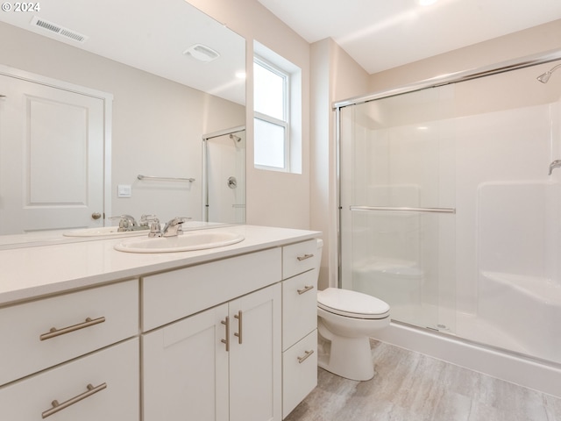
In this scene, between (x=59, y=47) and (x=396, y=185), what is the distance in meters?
2.09

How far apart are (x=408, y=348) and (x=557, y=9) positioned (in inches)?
99.1

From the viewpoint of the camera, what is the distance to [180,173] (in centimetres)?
145

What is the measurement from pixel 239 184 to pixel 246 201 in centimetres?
12

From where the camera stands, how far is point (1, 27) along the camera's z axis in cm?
94

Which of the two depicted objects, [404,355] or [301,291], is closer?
[301,291]

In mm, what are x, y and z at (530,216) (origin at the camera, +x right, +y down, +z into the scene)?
(1864, 42, 2072)

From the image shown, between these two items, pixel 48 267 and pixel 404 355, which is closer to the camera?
pixel 48 267

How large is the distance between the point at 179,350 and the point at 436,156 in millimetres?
2019

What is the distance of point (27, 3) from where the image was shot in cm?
99

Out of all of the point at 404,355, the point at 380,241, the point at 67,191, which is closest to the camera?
the point at 67,191

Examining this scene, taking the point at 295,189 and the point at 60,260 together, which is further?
the point at 295,189

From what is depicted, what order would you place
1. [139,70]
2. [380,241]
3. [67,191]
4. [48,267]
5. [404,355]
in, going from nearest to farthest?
1. [48,267]
2. [67,191]
3. [139,70]
4. [404,355]
5. [380,241]

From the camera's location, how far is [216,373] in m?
0.92

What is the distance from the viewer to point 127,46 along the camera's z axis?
1.23 metres

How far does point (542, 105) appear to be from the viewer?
2027 mm

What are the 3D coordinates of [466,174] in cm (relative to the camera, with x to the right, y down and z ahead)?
(157, -30, 234)

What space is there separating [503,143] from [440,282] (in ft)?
3.95

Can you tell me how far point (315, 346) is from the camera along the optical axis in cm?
142

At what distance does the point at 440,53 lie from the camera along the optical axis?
2449 mm

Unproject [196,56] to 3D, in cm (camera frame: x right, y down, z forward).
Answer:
(-46, -84, 152)

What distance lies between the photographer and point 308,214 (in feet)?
7.67

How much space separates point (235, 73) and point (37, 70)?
1.00 m
